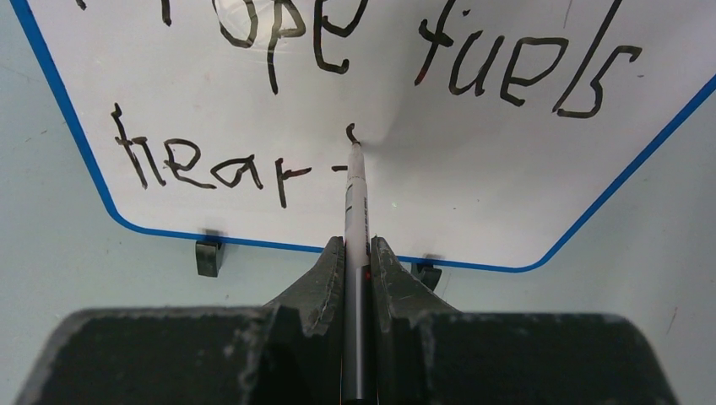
Can you tell how far the surface at x=130, y=142 is from the camera (mm)? 186 mm
What's the depth to the surface at x=347, y=364 (mm)? 91 mm
The surface at x=548, y=74 or the surface at x=136, y=155, farther from camera? the surface at x=136, y=155
What distance is there between the surface at x=548, y=74 and the surface at x=130, y=142 (mm)? 206 mm
Say the depth of the surface at x=606, y=281. Give it in mm. 307 mm
